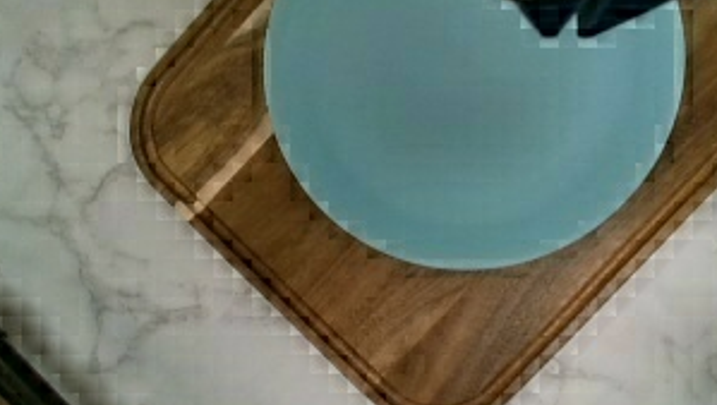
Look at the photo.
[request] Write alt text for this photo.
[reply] A light blue plate rests on a wooden board on a white marble-look surface, with dark gripper tips at the top.
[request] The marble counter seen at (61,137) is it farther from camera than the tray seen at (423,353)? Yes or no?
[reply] Yes.
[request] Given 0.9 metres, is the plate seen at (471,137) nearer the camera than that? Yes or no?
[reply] Yes.
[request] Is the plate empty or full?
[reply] It looks empty
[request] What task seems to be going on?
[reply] The gripper seems to be hovering over the plate, perhaps to pick it up or place something on it.
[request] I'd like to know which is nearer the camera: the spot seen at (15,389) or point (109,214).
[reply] The spot seen at (15,389).
